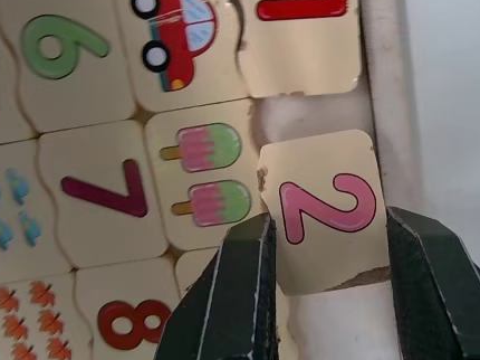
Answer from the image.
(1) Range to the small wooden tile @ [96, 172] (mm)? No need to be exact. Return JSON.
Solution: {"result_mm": 110}
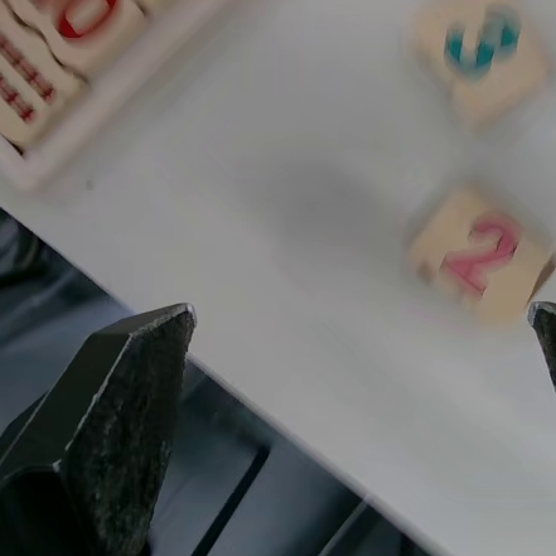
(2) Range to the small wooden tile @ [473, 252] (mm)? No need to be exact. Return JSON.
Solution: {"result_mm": 141}
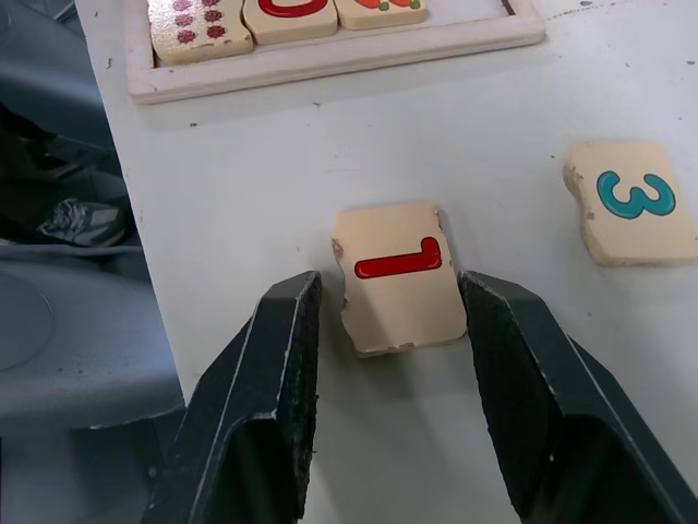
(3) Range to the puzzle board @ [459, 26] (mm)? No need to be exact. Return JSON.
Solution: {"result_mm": 129}
